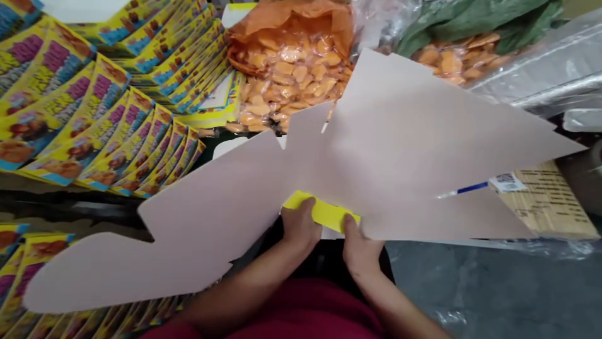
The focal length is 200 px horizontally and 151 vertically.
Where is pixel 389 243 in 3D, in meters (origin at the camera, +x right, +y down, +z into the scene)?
(0.441, 0.489, 0.989)

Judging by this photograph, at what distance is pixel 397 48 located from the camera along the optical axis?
1.374 ft

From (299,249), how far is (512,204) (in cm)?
40.8

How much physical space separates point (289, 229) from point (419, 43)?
55.9cm

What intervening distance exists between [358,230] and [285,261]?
128mm

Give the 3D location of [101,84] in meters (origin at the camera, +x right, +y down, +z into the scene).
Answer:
(-0.244, -0.137, 0.246)

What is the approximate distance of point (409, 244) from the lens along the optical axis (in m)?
0.991

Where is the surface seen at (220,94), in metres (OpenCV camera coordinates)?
(-0.222, -0.272, 0.558)

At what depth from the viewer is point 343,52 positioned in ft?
1.500

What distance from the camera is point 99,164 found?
0.884 ft

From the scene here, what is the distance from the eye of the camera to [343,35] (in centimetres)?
42.9

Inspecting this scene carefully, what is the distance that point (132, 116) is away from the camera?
295mm

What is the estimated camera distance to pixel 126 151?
0.976 feet

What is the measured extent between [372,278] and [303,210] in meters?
0.160

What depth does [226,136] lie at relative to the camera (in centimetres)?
53.2

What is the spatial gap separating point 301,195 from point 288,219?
0.195 feet

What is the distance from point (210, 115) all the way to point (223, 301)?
19.40 inches

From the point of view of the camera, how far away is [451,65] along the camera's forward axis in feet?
1.368
